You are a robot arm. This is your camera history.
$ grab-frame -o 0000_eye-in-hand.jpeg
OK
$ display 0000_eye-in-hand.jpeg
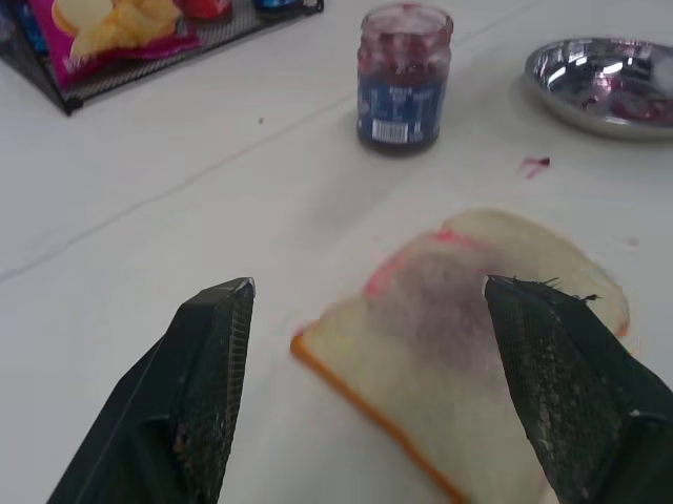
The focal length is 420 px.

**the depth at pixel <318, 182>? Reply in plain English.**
It's roughly 27.1 cm from the lens.

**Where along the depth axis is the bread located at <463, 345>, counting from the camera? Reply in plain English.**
Looks like 17.4 cm.

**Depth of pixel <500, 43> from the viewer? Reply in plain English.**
It's roughly 40.7 cm from the lens.

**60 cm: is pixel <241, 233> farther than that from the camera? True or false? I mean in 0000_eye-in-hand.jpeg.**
false

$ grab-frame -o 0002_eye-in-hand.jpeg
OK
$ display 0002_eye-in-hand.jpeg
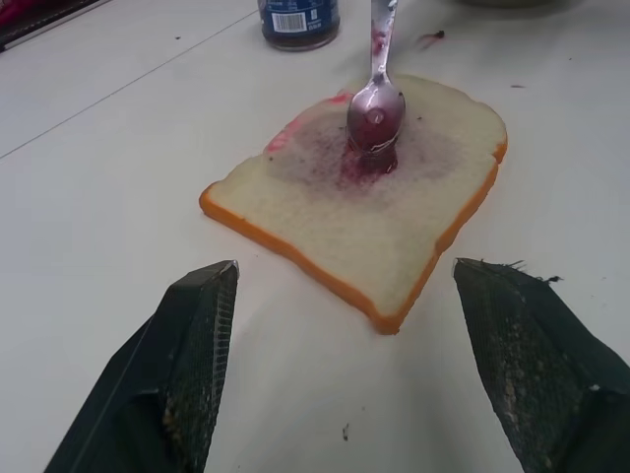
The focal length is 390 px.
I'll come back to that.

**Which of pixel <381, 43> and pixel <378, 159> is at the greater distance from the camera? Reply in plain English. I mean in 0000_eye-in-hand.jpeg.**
Pixel <378, 159> is farther.

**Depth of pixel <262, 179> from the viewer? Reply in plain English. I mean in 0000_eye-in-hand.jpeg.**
The depth is 27.6 cm.

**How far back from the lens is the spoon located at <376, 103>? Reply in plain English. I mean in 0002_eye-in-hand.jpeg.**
16.3 cm.

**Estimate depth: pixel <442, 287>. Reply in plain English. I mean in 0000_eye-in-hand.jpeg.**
It's roughly 19.4 cm from the lens.

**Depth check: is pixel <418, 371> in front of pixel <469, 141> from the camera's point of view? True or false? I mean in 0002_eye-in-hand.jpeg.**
true

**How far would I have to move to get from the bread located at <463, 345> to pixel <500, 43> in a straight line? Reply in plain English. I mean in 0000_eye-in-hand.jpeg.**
35.8 cm

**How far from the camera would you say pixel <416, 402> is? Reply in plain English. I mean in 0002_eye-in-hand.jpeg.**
Approximately 12.6 cm.

